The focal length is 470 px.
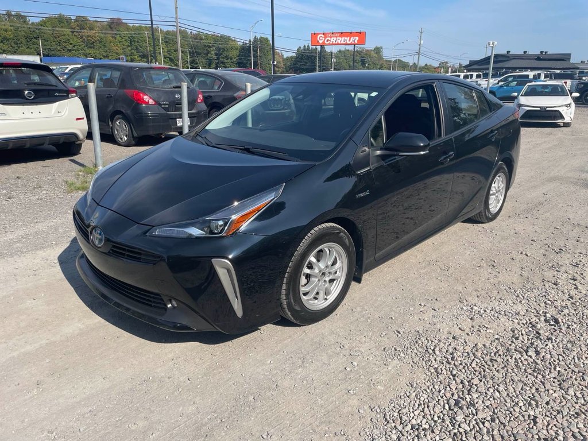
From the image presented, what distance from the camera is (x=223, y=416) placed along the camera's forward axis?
2455 mm

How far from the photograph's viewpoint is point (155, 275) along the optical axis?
2.70 meters

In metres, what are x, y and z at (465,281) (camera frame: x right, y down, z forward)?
(1.48, 0.53, 4.02)

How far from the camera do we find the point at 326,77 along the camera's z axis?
4.32 m

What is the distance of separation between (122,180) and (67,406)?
1.55m

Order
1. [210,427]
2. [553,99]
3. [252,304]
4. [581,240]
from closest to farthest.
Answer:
[210,427] → [252,304] → [581,240] → [553,99]

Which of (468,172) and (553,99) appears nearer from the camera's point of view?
(468,172)

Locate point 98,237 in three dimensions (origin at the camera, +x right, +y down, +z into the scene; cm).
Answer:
(-123, 11, 295)

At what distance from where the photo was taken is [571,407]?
2.52 m

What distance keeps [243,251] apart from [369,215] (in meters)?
1.14

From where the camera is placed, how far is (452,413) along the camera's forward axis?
2.48 meters

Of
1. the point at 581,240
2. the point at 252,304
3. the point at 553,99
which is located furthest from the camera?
the point at 553,99

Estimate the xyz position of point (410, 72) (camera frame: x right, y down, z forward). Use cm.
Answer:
(108, -137, 432)

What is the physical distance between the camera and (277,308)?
2.95 meters

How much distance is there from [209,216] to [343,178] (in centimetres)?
100

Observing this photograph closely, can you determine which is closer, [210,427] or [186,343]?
[210,427]

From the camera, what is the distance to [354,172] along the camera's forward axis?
329 centimetres

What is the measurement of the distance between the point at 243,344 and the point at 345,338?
0.68 meters

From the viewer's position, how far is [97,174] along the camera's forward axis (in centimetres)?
373

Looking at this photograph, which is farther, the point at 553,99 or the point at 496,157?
the point at 553,99

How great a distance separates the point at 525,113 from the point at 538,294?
12.8 metres

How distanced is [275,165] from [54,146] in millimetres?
7184

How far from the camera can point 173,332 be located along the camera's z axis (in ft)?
10.4
